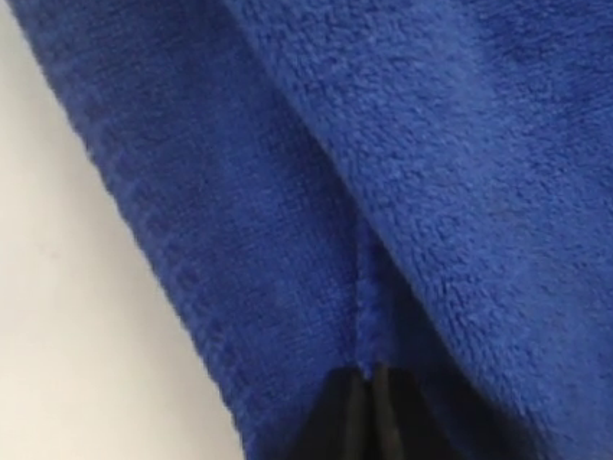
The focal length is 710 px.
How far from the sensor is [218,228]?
116 mm

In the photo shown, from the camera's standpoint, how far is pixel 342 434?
0.092m

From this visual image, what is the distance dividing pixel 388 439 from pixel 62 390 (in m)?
0.065

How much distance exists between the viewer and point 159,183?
114 mm

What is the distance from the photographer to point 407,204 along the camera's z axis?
109mm

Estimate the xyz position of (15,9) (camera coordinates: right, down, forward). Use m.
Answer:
(-0.043, -0.033, 0.109)

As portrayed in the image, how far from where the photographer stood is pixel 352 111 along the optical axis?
10.8cm

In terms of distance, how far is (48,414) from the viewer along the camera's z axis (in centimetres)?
12.8

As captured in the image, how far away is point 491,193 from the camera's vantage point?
11.7 centimetres

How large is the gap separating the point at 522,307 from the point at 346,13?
0.179 feet

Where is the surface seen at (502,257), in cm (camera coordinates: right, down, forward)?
(3.2, 0.5, 11.5)

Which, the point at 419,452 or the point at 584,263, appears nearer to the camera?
the point at 419,452

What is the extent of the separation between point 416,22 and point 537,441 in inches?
2.76

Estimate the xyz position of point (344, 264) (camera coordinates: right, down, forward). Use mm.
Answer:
(6, 6, 119)

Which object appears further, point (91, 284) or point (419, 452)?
point (91, 284)

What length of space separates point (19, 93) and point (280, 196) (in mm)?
44

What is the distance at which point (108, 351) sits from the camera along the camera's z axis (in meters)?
0.128

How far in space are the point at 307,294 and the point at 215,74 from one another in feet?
0.127

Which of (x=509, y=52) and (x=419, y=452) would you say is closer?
(x=419, y=452)

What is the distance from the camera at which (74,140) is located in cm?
12.0
